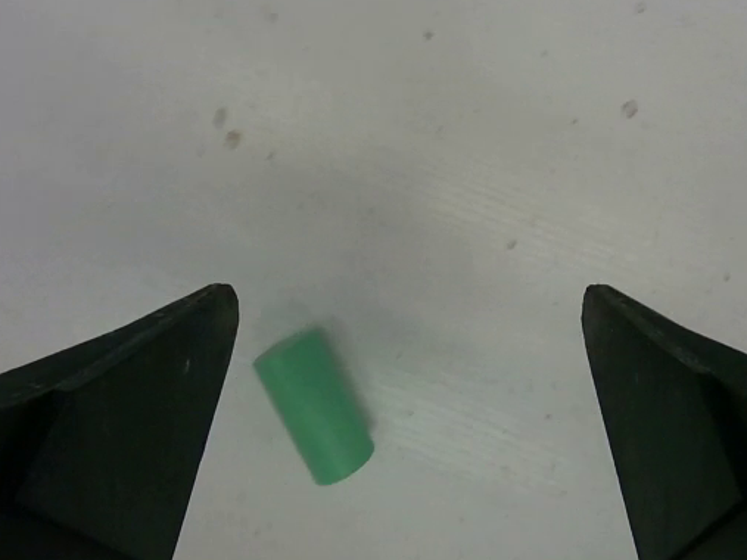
Query: How long is the smooth pale-green cylinder at [305, 386], as best you can tell?
Result: 6.5 centimetres.
Query: What would you say the width of the smooth pale-green cylinder at [305, 386] is?
Result: 3.2 centimetres.
